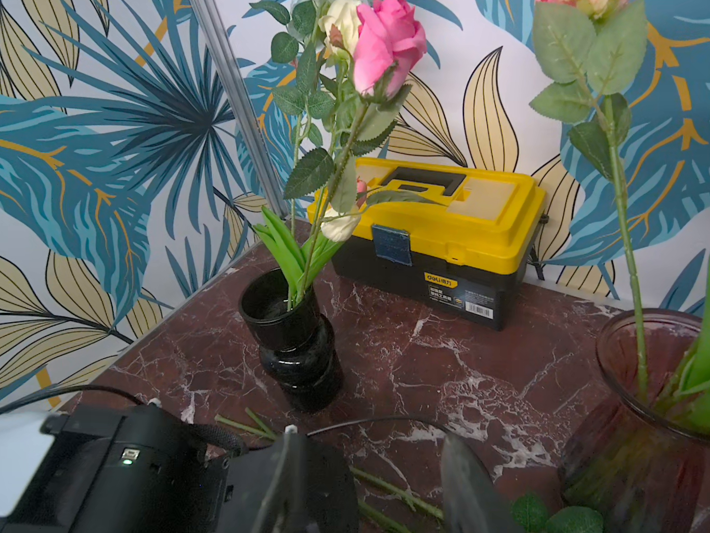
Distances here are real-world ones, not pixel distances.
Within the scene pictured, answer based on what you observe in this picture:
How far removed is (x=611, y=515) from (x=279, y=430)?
0.384 metres

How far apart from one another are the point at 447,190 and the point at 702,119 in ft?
0.985

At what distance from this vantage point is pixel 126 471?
0.195m

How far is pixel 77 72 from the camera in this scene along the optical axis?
586 mm

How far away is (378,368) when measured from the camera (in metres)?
0.544

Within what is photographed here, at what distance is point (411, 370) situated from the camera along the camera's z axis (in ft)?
1.732

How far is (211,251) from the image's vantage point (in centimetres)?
87.1

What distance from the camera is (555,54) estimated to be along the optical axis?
261 millimetres

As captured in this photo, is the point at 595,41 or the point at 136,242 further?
the point at 136,242

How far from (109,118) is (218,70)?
0.249 metres

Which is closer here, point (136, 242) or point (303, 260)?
point (303, 260)

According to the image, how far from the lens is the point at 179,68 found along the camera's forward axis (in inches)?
27.94

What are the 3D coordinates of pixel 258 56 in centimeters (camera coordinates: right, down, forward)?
(-20.1, -41.1, 72.3)

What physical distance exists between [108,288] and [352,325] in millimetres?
496

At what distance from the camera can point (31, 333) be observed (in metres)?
0.633

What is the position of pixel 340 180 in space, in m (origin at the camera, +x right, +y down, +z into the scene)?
(-0.012, -0.071, 0.304)

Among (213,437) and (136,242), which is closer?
(213,437)
